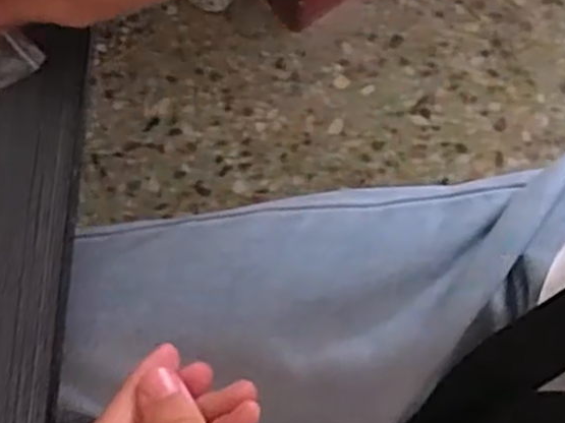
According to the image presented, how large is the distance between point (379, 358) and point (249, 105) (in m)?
0.580

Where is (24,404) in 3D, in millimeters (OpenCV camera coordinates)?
(-116, 87, 352)

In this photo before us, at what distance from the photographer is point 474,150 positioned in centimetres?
91.0

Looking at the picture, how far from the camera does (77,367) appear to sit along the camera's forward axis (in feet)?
1.223

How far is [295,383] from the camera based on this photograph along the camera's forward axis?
391 millimetres

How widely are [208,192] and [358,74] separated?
0.226 m

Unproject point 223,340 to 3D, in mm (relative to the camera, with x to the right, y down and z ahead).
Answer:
(-29, 62, 379)

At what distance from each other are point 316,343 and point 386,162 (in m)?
0.545

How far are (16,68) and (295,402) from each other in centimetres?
21.3

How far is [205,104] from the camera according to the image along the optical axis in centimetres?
92.3

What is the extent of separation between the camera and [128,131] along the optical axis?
91.7cm

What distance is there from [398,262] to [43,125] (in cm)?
18.6

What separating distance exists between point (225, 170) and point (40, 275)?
0.545m

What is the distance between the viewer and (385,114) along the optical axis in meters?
0.927

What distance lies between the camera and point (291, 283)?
1.280 ft

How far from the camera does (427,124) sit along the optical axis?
0.922m

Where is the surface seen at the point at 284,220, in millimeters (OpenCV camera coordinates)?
(1, 5, 421)

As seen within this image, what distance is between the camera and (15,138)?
1.247 ft
